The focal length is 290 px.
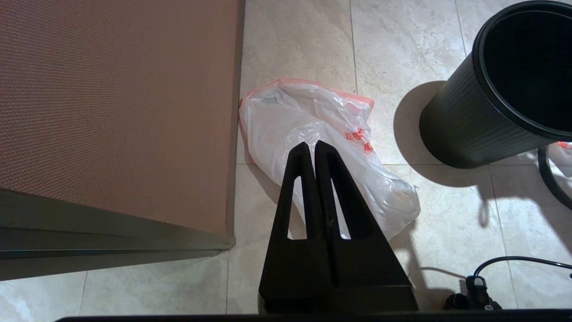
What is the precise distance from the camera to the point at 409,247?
64.1 centimetres

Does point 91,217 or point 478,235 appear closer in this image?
point 91,217

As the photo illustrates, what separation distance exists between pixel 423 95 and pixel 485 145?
0.262 m

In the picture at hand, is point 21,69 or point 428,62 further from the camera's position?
point 428,62

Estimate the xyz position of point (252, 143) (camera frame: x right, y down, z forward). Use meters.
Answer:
(-0.067, -0.044, 0.605)

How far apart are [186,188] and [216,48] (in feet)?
1.001

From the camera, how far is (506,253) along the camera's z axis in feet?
2.108

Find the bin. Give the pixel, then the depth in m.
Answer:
[455, 130], 0.574 m

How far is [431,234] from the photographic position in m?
0.651

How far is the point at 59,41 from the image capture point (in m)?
0.195

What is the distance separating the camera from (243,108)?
691 millimetres

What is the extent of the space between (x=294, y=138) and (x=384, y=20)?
50.4cm

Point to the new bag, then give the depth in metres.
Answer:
(313, 121), 0.634 metres

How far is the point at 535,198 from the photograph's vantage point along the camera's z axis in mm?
682

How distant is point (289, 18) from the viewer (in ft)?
2.715

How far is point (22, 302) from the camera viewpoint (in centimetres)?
61.3

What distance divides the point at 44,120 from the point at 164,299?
1.781 feet

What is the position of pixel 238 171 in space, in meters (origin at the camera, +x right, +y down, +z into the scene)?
(-0.107, 0.016, 0.670)

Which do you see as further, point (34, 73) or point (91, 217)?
point (91, 217)
